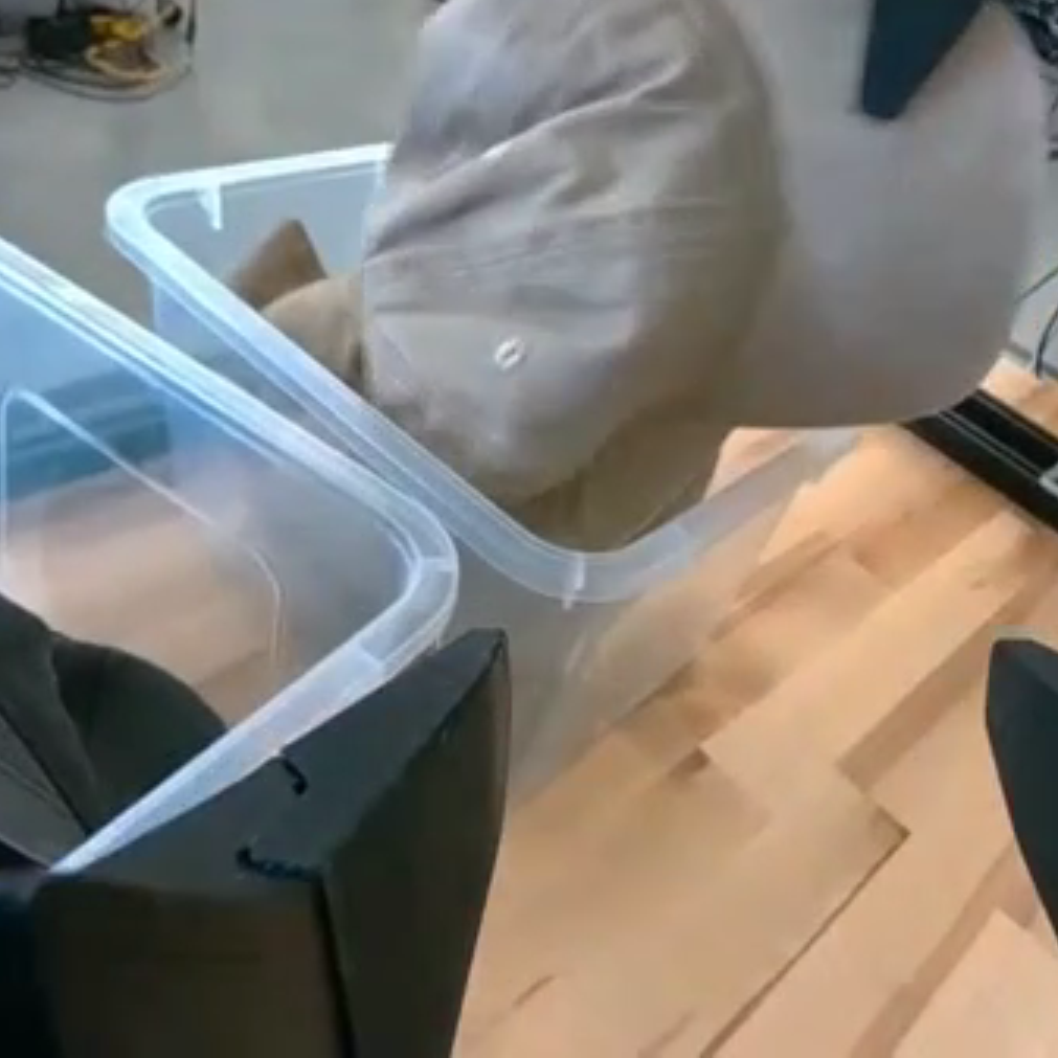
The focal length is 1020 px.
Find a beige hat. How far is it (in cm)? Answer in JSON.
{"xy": [598, 243], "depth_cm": 30.1}
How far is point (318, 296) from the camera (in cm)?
36.6
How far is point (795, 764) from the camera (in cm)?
49.1
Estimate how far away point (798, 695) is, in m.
0.529
